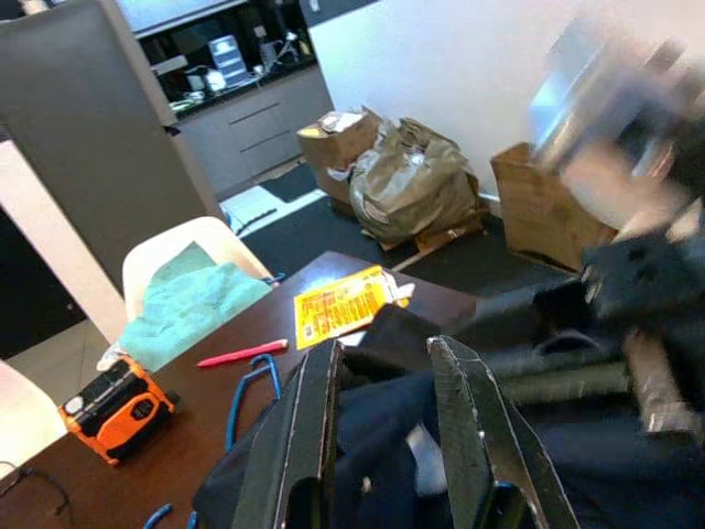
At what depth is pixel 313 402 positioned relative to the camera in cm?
8.3

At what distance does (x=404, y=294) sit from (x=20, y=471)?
0.515m

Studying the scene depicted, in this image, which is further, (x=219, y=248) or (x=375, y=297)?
(x=219, y=248)

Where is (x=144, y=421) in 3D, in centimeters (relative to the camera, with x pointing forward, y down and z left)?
(50.8, 18.0, 24.0)

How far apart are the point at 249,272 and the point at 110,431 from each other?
21.72 inches

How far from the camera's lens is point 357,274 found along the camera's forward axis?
25.98 inches

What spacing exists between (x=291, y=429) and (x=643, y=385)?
0.098 m

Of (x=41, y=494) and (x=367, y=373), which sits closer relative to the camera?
(x=367, y=373)

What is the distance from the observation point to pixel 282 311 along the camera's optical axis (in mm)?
659

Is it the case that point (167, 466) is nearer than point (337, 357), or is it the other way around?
point (337, 357)

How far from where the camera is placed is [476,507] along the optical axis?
72 millimetres

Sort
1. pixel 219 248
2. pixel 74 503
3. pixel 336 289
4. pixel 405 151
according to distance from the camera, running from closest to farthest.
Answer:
pixel 74 503 < pixel 336 289 < pixel 219 248 < pixel 405 151

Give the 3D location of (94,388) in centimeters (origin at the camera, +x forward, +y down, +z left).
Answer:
(50.3, 14.1, 29.5)

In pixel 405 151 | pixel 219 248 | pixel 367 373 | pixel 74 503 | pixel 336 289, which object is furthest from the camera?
pixel 405 151

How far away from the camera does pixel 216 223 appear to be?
3.425 ft

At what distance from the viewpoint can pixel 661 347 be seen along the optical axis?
0.397ft

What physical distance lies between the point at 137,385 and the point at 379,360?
0.333 metres

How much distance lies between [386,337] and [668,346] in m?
0.381

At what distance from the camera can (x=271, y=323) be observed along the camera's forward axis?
643mm

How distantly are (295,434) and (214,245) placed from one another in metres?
1.007

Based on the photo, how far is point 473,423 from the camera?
79 mm

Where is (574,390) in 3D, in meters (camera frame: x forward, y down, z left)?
(0.133, 0.038, -0.064)

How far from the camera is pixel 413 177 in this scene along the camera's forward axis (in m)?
1.742
